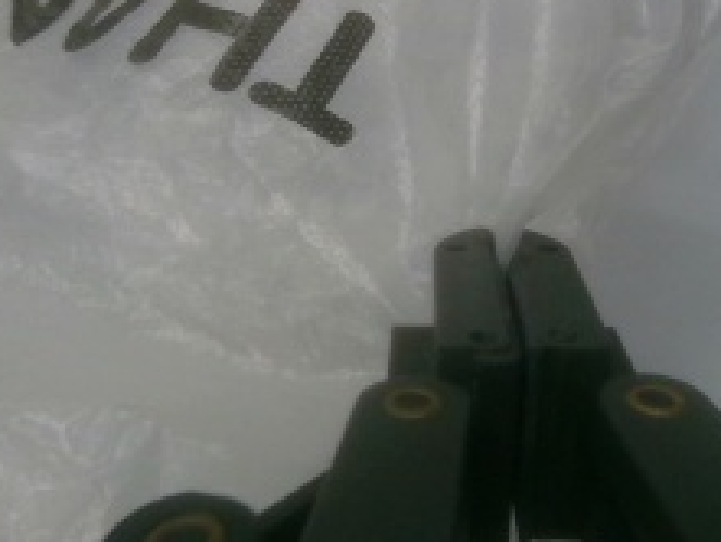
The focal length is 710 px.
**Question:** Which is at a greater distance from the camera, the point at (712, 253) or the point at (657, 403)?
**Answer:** Farther: the point at (712, 253)

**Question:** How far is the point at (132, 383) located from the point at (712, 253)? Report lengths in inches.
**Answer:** My estimate is 4.5 inches.

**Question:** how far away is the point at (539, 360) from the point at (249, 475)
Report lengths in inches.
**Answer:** Approximately 2.6 inches.

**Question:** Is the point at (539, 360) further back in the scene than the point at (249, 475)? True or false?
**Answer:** false

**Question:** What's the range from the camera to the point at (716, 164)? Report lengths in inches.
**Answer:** That's 5.3 inches.

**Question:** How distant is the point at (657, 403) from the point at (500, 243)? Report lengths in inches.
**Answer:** It comes to 2.2 inches.

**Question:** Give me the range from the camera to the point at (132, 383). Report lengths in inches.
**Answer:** Roughly 5.6 inches from the viewpoint.

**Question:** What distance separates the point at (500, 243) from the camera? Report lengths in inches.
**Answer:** Roughly 4.8 inches from the viewpoint.

